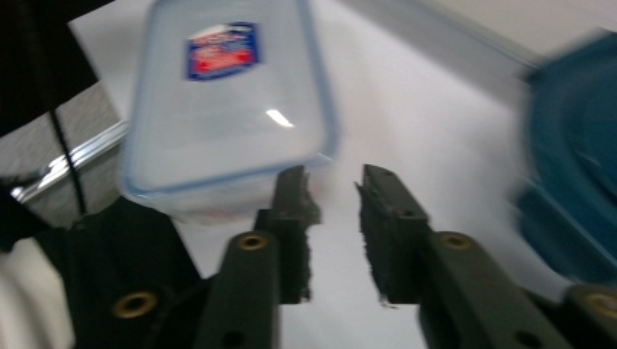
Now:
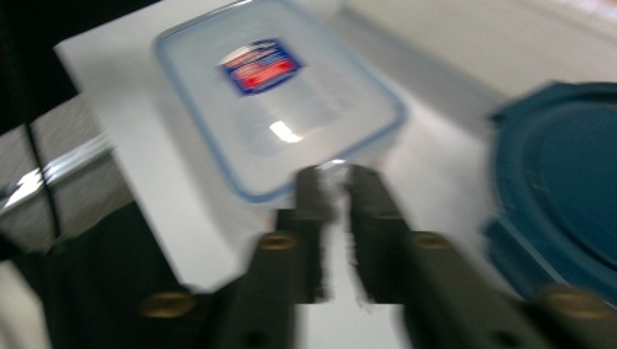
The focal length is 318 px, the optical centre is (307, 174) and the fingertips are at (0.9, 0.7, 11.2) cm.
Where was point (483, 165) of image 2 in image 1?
[513, 129]
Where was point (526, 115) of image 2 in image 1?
[563, 74]
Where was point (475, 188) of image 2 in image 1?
[502, 153]
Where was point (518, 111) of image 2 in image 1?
[554, 69]
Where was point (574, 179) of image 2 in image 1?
out of view
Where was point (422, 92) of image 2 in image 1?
[435, 51]
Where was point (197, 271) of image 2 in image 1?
[205, 255]
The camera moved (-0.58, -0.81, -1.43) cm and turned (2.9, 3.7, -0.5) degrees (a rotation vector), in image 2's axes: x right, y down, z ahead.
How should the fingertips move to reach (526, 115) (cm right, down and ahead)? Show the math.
Match in image 1: (563, 74)
Lens distortion: small, but the shift is too small to rely on once the turn is undone
Depth by eye ≈ 18.8 cm
Right of the camera ≈ 13.1 cm
Down from the camera ≈ -3.5 cm
Offset = (right, down, depth) - fingertips = (13.1, -3.5, 18.8) - (0.9, 0.7, 11.2) = (12.2, -4.2, 7.6) cm
Between the fingers? no
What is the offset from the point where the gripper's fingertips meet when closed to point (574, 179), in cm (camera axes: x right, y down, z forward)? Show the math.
Match in image 1: out of view, so can't triangulate
Depth by eye ≈ 16.4 cm
Right of the camera = (x - centre x) · depth / focal length = (574 - 307) · 16.4 / 318 = 13.8 cm
Down from the camera = (y - centre y) · depth / focal length = (179 - 174) · 16.4 / 318 = 0.3 cm
Offset = (right, down, depth) - fingertips = (13.8, 0.3, 16.4) - (0.9, 0.7, 11.2) = (12.9, -0.4, 5.2) cm
Between the fingers? no
